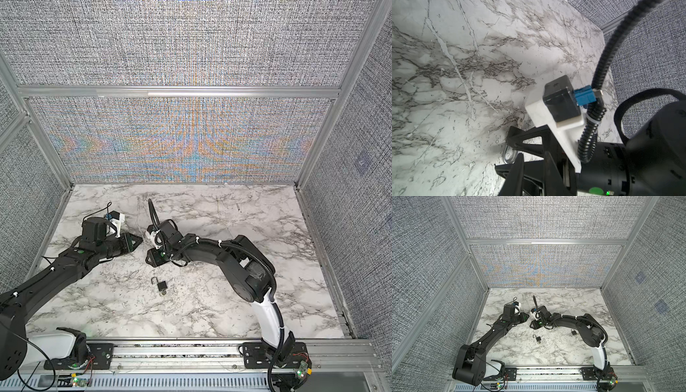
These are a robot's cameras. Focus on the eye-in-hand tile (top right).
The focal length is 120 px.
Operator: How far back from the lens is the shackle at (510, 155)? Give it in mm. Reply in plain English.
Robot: Maybe 221 mm.
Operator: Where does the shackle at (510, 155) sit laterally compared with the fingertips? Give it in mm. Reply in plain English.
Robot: It's 39 mm to the left.
